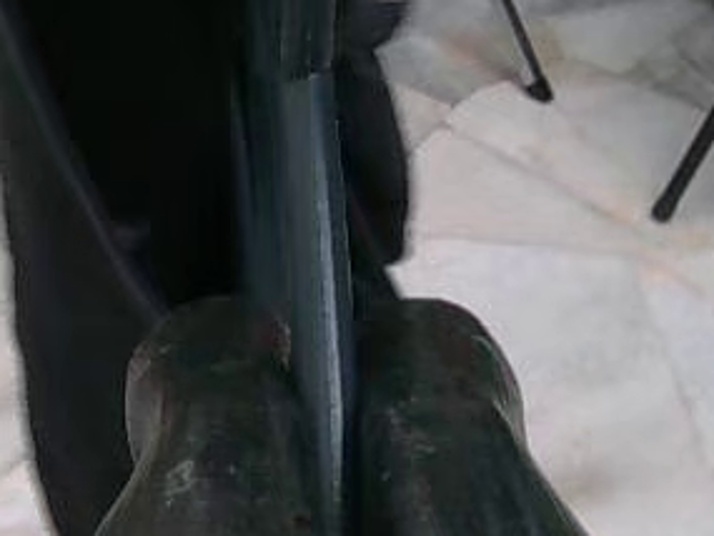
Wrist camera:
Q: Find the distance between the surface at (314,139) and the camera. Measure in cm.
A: 9.7 cm.
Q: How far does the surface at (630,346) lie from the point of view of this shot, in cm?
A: 110.3 cm.
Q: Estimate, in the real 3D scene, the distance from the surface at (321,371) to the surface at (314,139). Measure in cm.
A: 2.6 cm.
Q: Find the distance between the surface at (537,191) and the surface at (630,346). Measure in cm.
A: 25.8 cm.
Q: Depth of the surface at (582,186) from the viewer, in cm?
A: 128.6 cm.
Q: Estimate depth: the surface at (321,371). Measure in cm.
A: 8.0 cm.
